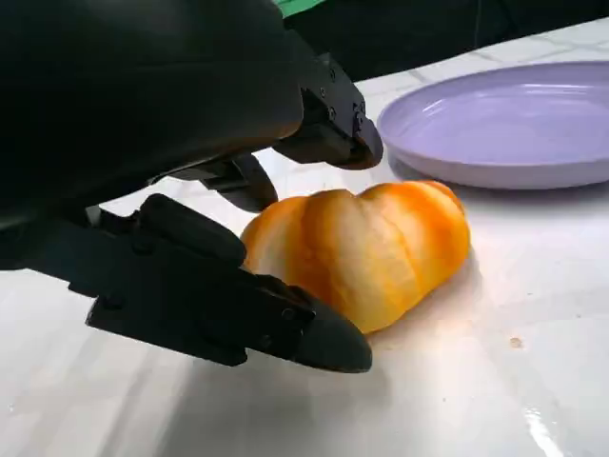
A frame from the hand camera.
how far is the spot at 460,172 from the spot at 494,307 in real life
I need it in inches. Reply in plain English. Roughly 3.3 in.
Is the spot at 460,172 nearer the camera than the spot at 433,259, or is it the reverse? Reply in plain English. Closer: the spot at 433,259
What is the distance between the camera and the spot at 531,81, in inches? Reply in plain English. 12.3 in from the camera.
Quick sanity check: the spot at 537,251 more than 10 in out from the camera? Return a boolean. false
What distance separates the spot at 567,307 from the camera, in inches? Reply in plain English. The spot at 567,307 sits about 5.7 in away.
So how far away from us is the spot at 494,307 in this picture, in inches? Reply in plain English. Roughly 6.0 in.
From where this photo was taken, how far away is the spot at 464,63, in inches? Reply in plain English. Its depth is about 19.1 in.
